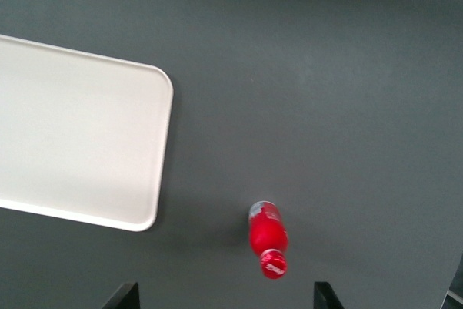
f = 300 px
(1) To line the hand up with the tray at pixel (73,131), how far left or right, and how far up or down?
Solution: Left: 259 millimeters, up: 98 millimeters.
(2) so is the coke bottle at pixel (268,248) left of the tool tip or what
True or false?
Solution: False.
(3) would 500 millimeters of forward travel leave the gripper short of the tray at pixel (73,131)
True or false?
Solution: False.
